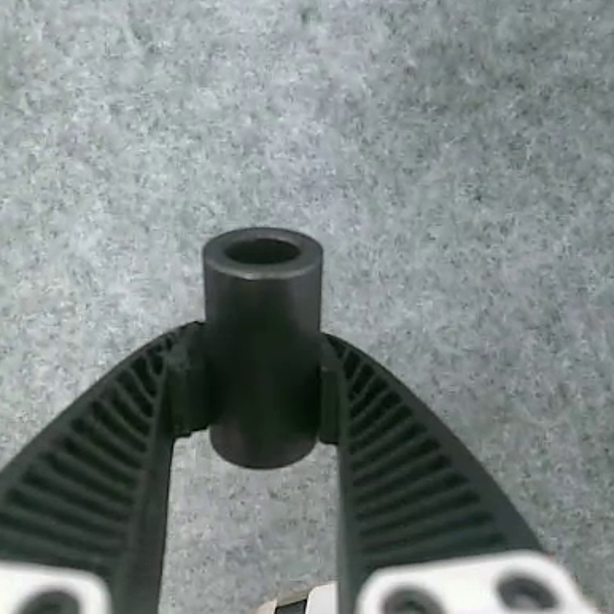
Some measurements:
Q1. Give your best guess for how wide the dark cylindrical metal sleeve @ (269, 392) is. Use a full sentence.
A1. A grasp on the dark cylindrical metal sleeve @ (269, 392) requires a jaw opening of about 2.0 centimeters.

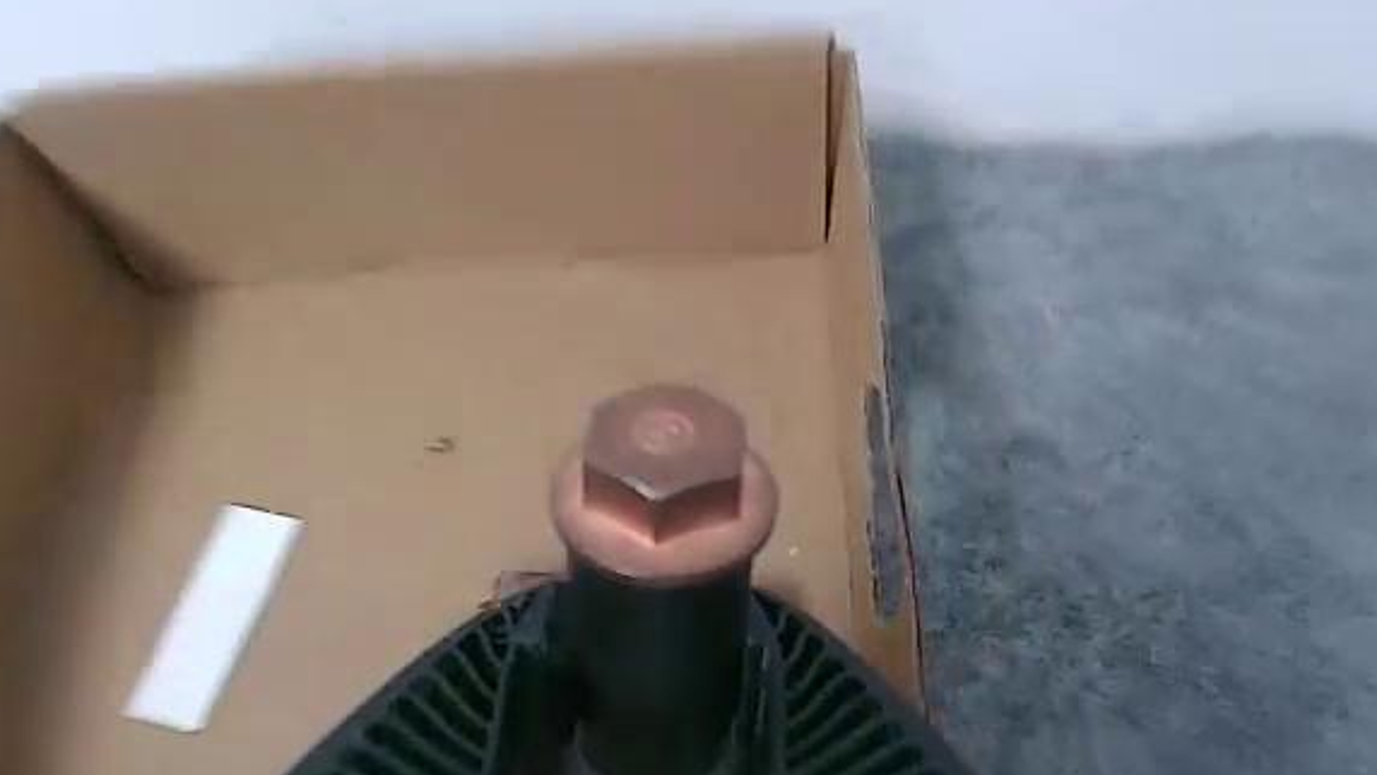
Q2. Give your best guess for how wide the bolt @ (663, 453) is. Use a full sentence.
A2. A grasp on the bolt @ (663, 453) requires a jaw opening of about 1.5 centimeters.

